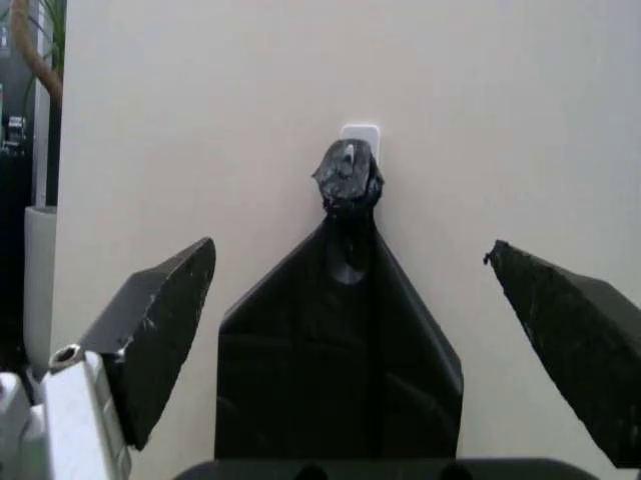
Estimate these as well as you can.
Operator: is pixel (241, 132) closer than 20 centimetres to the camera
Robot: No.
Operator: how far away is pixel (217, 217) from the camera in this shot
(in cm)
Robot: 48.3 centimetres.
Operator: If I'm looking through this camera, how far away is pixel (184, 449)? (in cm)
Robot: 50.8 centimetres.
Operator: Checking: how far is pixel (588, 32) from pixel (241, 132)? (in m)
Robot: 0.404 metres.
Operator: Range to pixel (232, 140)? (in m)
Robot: 0.472 metres.
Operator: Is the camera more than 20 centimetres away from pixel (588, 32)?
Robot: Yes.
